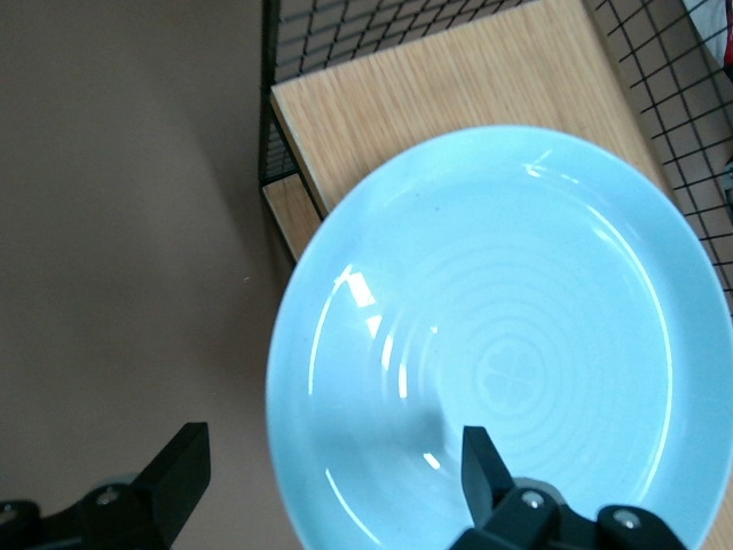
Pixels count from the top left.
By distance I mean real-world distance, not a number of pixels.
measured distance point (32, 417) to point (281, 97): 25.8 cm.
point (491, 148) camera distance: 15.9 cm.
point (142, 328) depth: 29.1 cm.
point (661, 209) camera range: 16.9 cm.
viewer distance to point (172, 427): 29.0 cm.
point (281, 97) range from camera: 15.9 cm.
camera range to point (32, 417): 27.1 cm.
